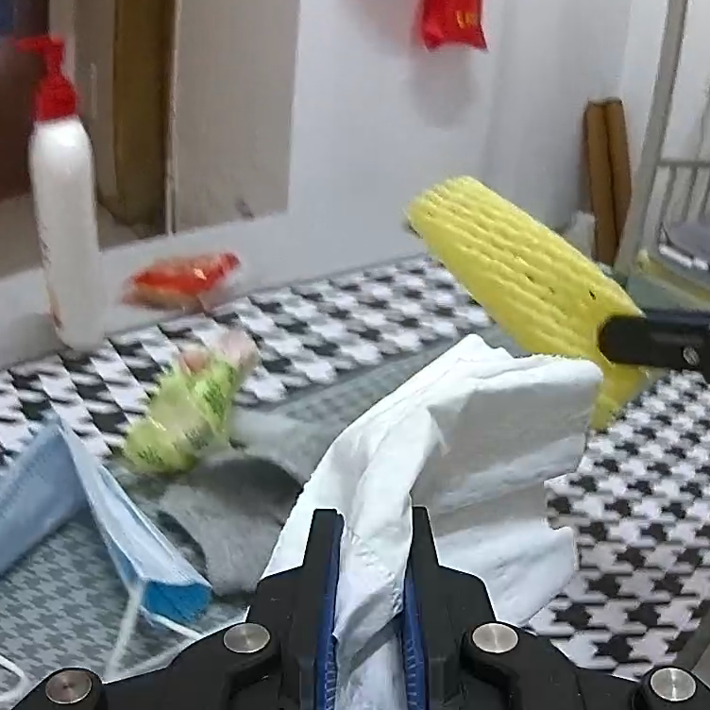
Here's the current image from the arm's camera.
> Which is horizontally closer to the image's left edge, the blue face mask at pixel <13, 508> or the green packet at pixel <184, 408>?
the blue face mask
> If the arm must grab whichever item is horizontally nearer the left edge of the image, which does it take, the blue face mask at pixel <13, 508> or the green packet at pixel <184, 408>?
the blue face mask
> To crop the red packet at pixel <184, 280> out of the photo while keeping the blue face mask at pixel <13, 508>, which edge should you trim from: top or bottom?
top
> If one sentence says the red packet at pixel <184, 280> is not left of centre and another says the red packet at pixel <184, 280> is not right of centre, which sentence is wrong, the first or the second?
the first
